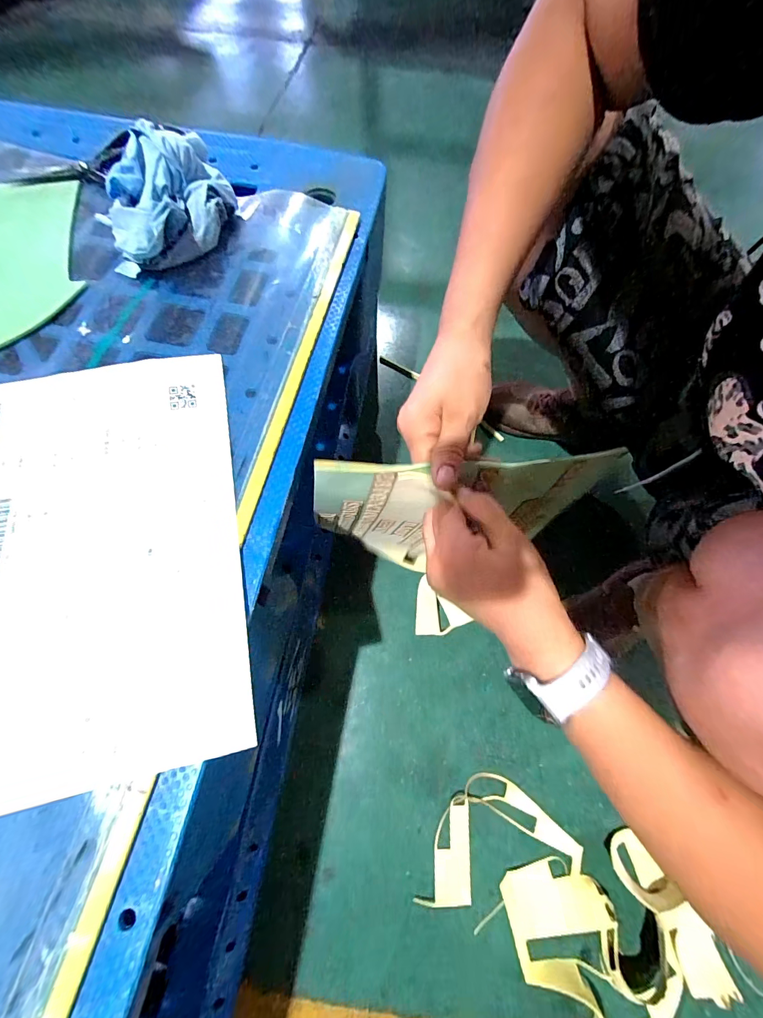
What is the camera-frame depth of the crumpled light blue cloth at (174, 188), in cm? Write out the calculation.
Opposite edges: (138, 120), (138, 273)
Actual span across the view ≈ 13.9 cm
Span in pixels = 273 − 120 = 153 px
Focal length ≈ 370 px
Distance from the camera = focal length × actual span ÷ span in pixels = 370 × 13.9 ÷ 153 = 33.6 cm
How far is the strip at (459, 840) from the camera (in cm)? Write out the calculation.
Opposite edges: (433, 848), (583, 848)
Actual span across the view ≈ 18.3 cm
Span in pixels = 583 − 433 = 150 px
Distance from the camera = focal length × actual span ÷ span in pixels = 370 × 18.3 ÷ 150 = 45.1 cm
